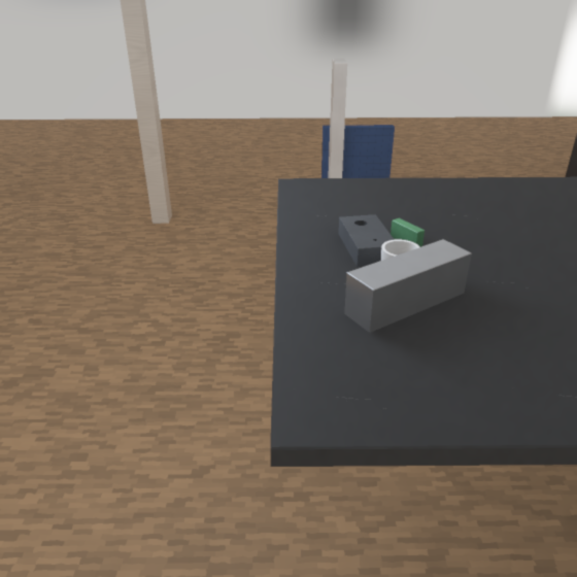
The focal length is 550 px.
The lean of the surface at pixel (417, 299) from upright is 0 deg.
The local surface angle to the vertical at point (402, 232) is 1 deg.
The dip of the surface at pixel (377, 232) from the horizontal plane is 0 deg.
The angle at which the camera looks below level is 31 deg.
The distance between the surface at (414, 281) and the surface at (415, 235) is 21.2 cm.
